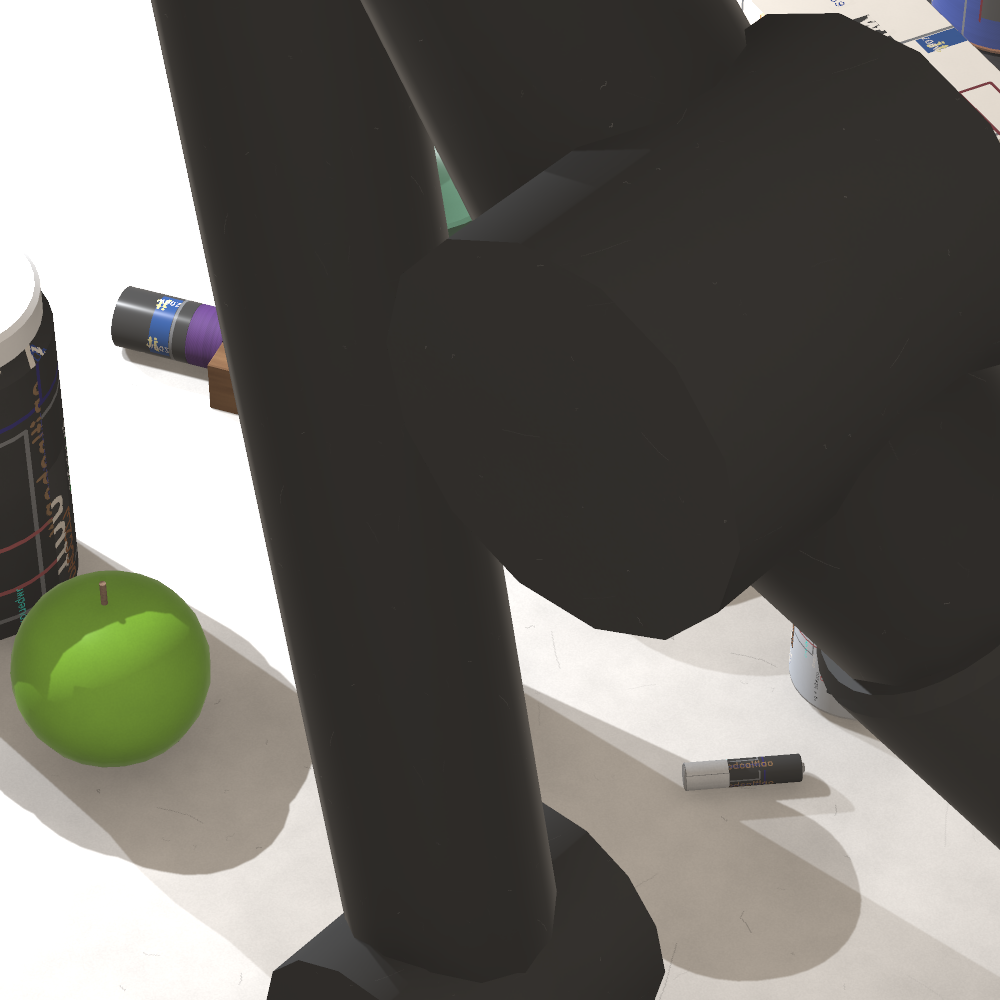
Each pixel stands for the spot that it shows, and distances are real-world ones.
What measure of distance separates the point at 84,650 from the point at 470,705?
37.2cm

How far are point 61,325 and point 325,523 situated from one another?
0.636m

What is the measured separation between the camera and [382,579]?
38.19 inches

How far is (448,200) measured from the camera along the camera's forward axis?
1.632 meters

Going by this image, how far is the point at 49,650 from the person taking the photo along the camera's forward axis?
1351 mm

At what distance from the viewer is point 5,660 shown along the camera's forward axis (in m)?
1.432

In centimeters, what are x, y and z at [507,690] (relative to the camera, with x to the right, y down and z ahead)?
(0.2, 5.2, 101.5)

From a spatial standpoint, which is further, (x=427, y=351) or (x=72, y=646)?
(x=72, y=646)

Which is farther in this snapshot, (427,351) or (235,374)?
(235,374)

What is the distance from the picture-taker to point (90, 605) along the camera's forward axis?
135.7 centimetres

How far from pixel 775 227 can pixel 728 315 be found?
21 millimetres

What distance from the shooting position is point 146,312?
1545mm

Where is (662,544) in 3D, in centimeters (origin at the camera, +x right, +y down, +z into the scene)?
(2.8, 0.8, 63.5)

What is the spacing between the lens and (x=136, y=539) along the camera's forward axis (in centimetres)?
148.1

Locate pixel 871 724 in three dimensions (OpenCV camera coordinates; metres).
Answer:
(0.069, 0.042, 0.691)

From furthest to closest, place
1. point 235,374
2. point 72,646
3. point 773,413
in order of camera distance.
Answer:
point 72,646 > point 235,374 > point 773,413

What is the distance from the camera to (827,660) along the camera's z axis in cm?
70.3

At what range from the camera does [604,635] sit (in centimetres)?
144.2

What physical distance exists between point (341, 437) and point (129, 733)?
1.422ft

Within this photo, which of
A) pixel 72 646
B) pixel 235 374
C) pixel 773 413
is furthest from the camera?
pixel 72 646

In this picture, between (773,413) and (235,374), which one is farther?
(235,374)

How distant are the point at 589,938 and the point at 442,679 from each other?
12.3 cm

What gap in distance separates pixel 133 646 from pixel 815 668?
0.256 m
